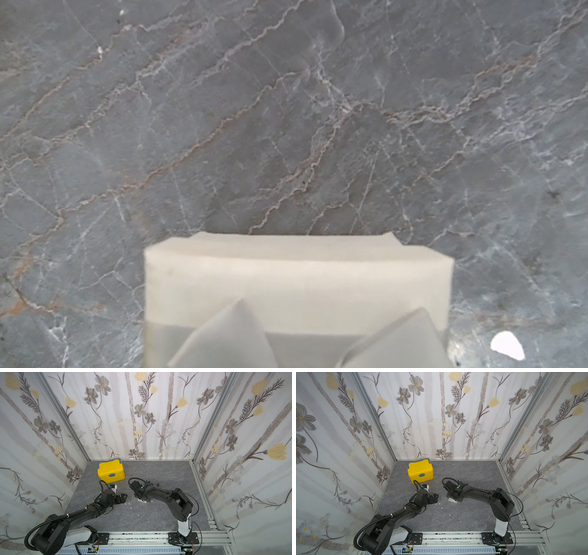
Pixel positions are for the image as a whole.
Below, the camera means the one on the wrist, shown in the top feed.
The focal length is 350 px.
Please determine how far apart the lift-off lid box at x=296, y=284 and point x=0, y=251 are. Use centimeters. 13.5 cm
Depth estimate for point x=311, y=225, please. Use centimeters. 13.1 cm
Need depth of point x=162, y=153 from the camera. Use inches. 5.3 in
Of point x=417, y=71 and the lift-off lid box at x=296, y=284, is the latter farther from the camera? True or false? False
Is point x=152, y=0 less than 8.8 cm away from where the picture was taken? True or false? False
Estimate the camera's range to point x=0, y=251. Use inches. 5.7 in
